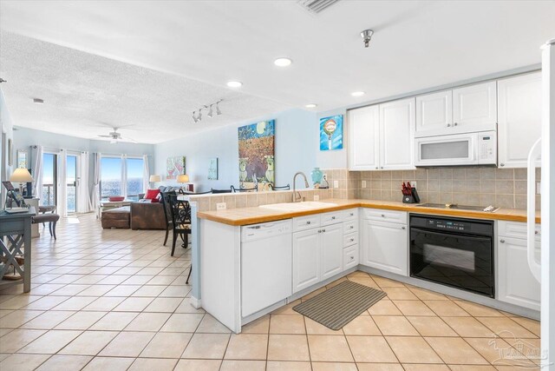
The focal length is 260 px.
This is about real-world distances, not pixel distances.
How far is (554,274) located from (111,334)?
2.74m

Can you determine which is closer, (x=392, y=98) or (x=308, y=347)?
(x=308, y=347)

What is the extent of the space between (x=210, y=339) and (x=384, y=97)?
3277mm

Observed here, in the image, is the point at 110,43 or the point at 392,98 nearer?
the point at 110,43

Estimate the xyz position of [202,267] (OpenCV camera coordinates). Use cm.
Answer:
(-70, 76, 245)

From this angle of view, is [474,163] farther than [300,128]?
No

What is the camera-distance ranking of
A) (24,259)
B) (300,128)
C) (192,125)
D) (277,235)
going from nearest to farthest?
1. (277,235)
2. (24,259)
3. (300,128)
4. (192,125)

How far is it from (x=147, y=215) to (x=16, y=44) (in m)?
4.01

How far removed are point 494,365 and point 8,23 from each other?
3869mm

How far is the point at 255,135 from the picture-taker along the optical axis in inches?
249

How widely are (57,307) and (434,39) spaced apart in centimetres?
399

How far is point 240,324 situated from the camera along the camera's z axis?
207cm

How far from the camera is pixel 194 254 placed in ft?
8.11

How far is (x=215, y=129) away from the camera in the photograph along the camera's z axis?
769cm

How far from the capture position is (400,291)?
9.29 ft

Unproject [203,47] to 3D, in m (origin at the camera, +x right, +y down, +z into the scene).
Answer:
(-0.57, -1.06, 2.02)

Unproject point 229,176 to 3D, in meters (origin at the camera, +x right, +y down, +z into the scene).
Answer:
(-1.32, -0.24, 7.20)

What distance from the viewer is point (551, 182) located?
1.03m

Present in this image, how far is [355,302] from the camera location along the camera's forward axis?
257 centimetres

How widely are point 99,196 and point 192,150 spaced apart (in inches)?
154

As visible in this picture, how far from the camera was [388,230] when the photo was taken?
10.2ft

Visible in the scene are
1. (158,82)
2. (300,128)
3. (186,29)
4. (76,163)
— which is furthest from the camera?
(76,163)

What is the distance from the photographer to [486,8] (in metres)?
1.59
